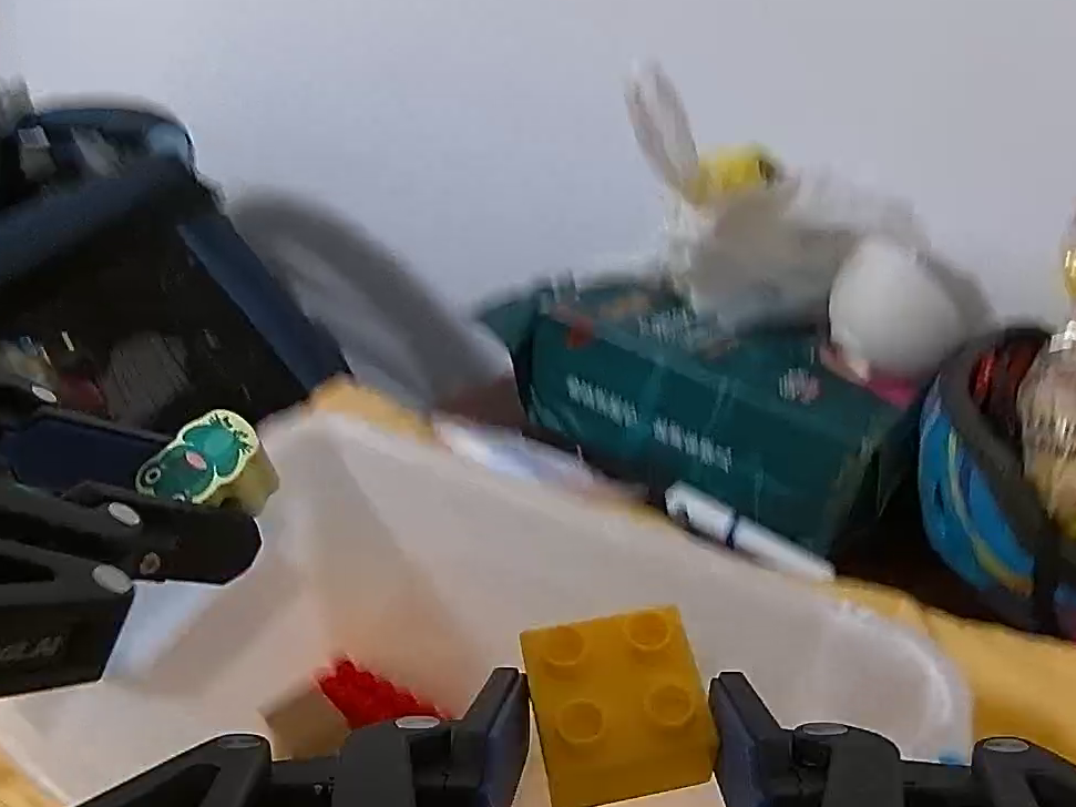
If a scanner moves across this frame left to right, which of the red brick at [372, 694] or the white plush toy at [894, 307] gets scanned earlier?
the red brick
If detections are sorted by top-left-origin y in descending order, which comes first, the red brick at [372, 694] or the white plush toy at [894, 307]?
the red brick
If this photo were flipped horizontally, which side of the red brick at [372, 694] would the yellow four-stud brick at [616, 705] appear on, right or left?
left
For a person standing where the camera is and facing the same way, which hand, left or right, is farther from the dark blue crate at [109, 273]?
right
Suppose we store range-from-camera for the yellow four-stud brick at [616, 705] and the white plush toy at [894, 307]. Which gets the minimum of the two ranges, the white plush toy at [894, 307] or the yellow four-stud brick at [616, 705]?
the yellow four-stud brick
